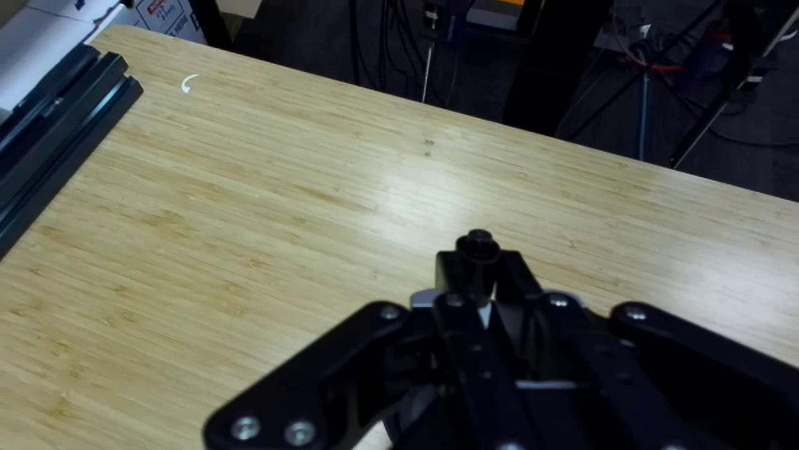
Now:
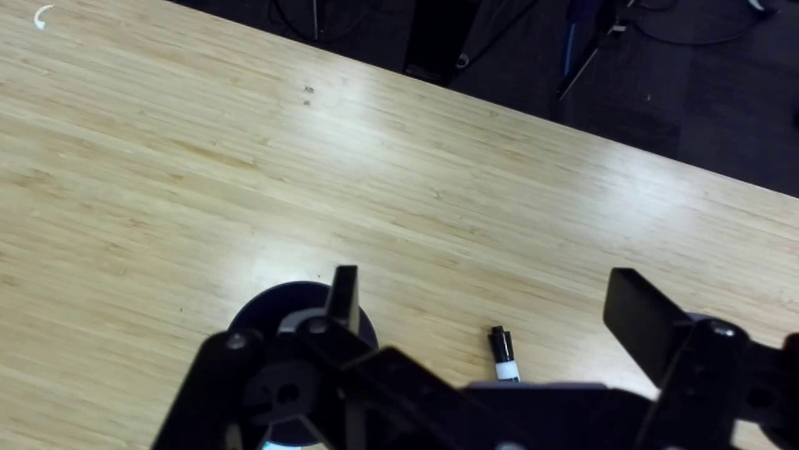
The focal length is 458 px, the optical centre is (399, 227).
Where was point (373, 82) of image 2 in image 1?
[493, 136]
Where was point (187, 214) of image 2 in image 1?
[308, 256]
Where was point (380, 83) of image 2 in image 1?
[500, 137]
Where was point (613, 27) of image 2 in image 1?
[746, 78]
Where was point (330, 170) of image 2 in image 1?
[454, 217]
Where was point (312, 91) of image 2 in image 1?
[432, 144]
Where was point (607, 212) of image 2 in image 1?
[772, 267]
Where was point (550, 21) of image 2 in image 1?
[618, 126]
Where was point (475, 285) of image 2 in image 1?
hidden
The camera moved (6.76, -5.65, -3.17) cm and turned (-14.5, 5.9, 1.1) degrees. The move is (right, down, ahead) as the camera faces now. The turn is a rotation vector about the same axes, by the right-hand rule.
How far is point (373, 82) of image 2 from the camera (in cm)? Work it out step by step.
Match in image 1: (493, 136)
Lens distortion: small
With the camera's turn undone = (493, 136) rotated by (14.5, -5.9, -1.1) degrees = (447, 7)
Shift in y = 7 - 82 = -75 px
Pixels from centre = 7 - 227 = -220 px
Depth = (focal length × move down - pixels from centre × move ahead) / shift = (458 × (-5.65) - (-220) × (-3.17)) / (-75) = (-2587.7 - 697.4) / (-75) = -3285.1 / (-75) = 43.8 cm
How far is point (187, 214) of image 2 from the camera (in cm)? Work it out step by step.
Match in image 1: (308, 256)
Lens distortion: small
With the camera's turn undone = (308, 256) rotated by (14.5, -5.9, -1.1) degrees = (255, 140)
Shift in y = 140 - 214 = -74 px
Pixels from centre = 140 - 227 = -87 px
Depth = (focal length × move down - pixels from centre × move ahead) / shift = (458 × (-5.65) - (-87) × (-3.17)) / (-74) = (-2587.7 - 275.79) / (-74) = -2863.49 / (-74) = 38.7 cm
